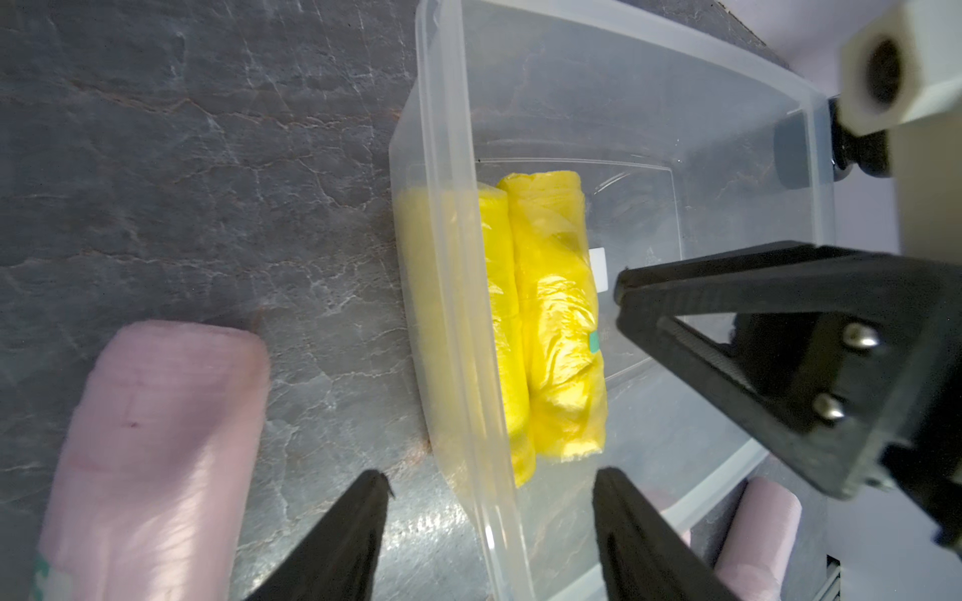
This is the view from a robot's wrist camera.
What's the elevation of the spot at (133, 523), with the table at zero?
4.7 centimeters
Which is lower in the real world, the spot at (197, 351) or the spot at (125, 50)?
the spot at (125, 50)
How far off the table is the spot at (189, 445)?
4.5 centimeters
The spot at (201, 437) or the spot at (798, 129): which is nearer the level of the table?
the spot at (201, 437)
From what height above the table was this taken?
17.4 centimeters
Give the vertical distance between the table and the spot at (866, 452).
15.2 centimeters
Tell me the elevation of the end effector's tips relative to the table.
9.3 centimeters
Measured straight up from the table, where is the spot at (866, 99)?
14.5 centimeters
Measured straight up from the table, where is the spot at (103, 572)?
4.7 centimeters
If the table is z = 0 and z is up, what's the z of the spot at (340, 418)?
0.0 centimeters
